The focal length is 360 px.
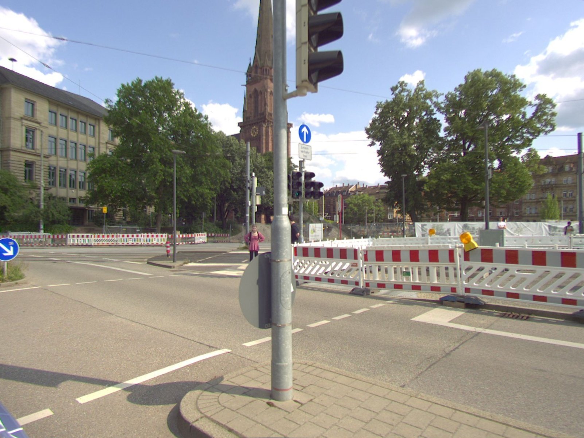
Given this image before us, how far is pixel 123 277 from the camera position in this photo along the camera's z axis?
1188cm

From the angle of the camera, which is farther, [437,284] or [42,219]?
[42,219]

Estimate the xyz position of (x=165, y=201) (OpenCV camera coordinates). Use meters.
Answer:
(-18.87, -2.54, 53.46)

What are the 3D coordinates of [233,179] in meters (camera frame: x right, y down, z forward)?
(-8.52, -5.63, 52.54)

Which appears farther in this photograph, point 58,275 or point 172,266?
point 172,266

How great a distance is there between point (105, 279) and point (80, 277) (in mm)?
1101

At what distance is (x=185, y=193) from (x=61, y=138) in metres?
23.7

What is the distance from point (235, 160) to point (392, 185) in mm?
23295

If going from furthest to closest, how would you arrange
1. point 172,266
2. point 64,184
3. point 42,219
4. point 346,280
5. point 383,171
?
point 64,184 → point 383,171 → point 42,219 → point 172,266 → point 346,280

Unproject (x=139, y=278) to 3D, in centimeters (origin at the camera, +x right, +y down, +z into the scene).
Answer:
(-504, 190, 1176)

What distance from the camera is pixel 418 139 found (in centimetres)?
4648

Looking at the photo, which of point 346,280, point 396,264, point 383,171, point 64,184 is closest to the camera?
point 396,264

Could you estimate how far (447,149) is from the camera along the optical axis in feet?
172

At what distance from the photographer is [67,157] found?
2123 inches

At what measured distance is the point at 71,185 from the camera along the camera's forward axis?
61.7 metres

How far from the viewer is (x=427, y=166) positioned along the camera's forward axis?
4781 centimetres

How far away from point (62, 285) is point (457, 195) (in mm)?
45728

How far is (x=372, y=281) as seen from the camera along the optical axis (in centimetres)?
1148

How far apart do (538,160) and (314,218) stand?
98.7ft

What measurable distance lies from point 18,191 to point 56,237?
11.4m

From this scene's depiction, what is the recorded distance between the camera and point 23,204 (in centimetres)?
3964

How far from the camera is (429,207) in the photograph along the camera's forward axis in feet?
182

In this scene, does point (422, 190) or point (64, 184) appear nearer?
point (422, 190)
